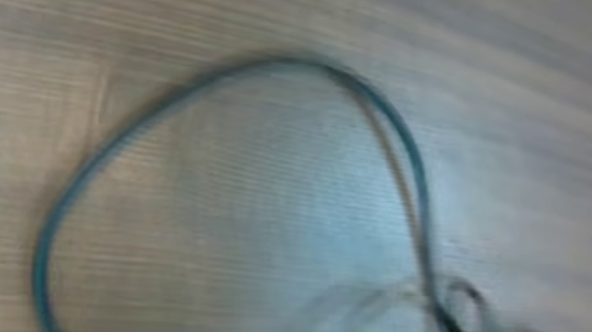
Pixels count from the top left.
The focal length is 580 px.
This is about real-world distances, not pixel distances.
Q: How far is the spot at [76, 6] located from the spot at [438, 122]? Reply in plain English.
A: The distance from the spot at [76, 6] to the spot at [438, 122] is 163 mm.
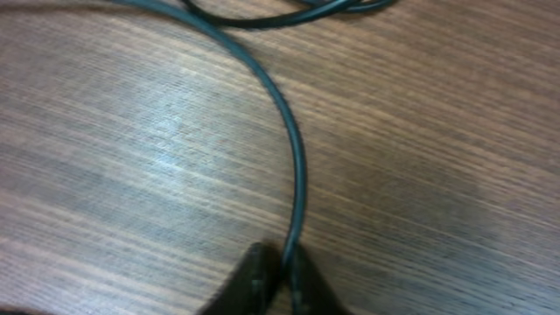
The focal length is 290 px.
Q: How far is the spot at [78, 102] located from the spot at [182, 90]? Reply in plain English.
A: The distance from the spot at [78, 102] to the spot at [182, 90] is 40 mm.
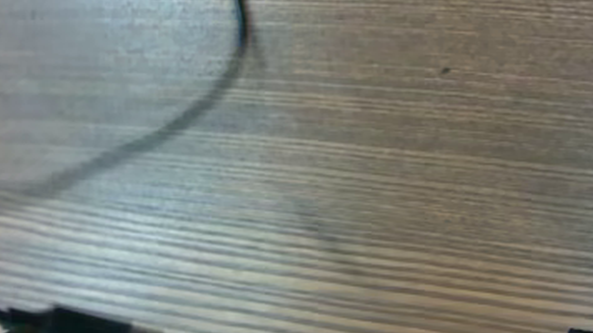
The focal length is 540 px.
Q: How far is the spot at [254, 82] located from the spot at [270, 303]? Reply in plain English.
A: The distance from the spot at [254, 82] to the spot at [270, 303] is 110 mm.
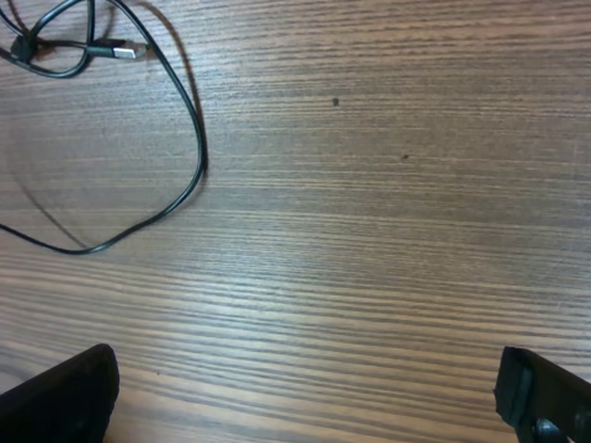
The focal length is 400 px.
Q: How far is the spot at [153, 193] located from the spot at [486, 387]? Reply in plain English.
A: The distance from the spot at [153, 193] to the spot at [486, 387] is 240 mm.
